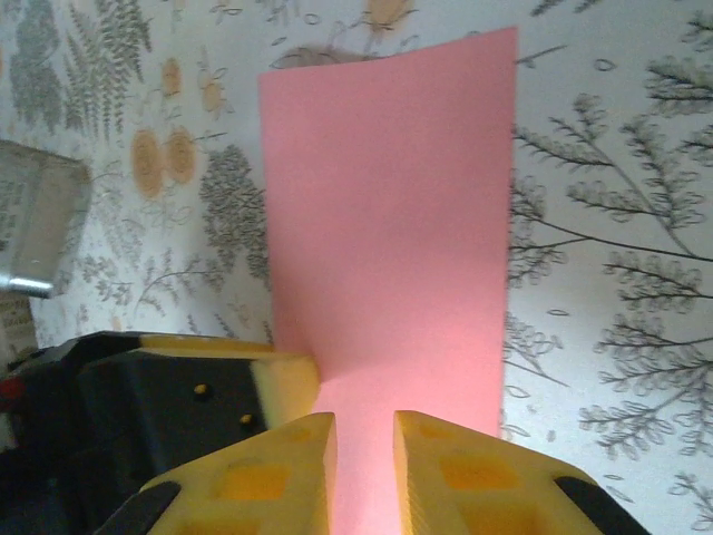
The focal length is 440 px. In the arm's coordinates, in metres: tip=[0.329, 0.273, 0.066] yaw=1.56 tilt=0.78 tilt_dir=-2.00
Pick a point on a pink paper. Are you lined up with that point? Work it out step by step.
Pink paper: at (390, 158)
Where the gripper would land if lowered vertically: (480, 363)
Error right in the image ≈ -0.032 m
Error up in the image ≈ 0.063 m
Image right, in the arm's axes = (cos(yaw), sin(yaw)) = (cos(1.56), sin(1.56)) = (0.011, 1.000)
Image up, in the arm's axes = (-sin(yaw), cos(yaw)) = (-1.000, 0.011)
Move = error right · image right + error up · image up = -0.032 · (0.011, 1.000) + 0.063 · (-1.000, 0.011) = (-0.063, -0.031) m
Target = tip + move = (0.329, 0.273) + (-0.063, -0.031) = (0.266, 0.242) m
Length of the move = √((-0.063)² + (-0.031)²) = 0.070 m
Lined up (within 0.02 m)? 0.070 ≥ 0.02, so no
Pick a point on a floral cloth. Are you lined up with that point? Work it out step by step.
Floral cloth: at (139, 88)
Where the gripper would land if lowered vertically: (480, 363)
Error right in the image ≈ -0.206 m
Error up in the image ≈ 0.116 m
Image right, in the arm's axes = (cos(yaw), sin(yaw)) = (cos(1.56), sin(1.56)) = (0.011, 1.000)
Image up, in the arm's axes = (-sin(yaw), cos(yaw)) = (-1.000, 0.011)
Move = error right · image right + error up · image up = -0.206 · (0.011, 1.000) + 0.116 · (-1.000, 0.011) = (-0.118, -0.205) m
Target = tip + move = (0.329, 0.273) + (-0.118, -0.205) = (0.211, 0.068) m
Length of the move = √((-0.118)² + (-0.205)²) = 0.237 m
Lined up (within 0.02 m)? 0.237 ≥ 0.02, so no
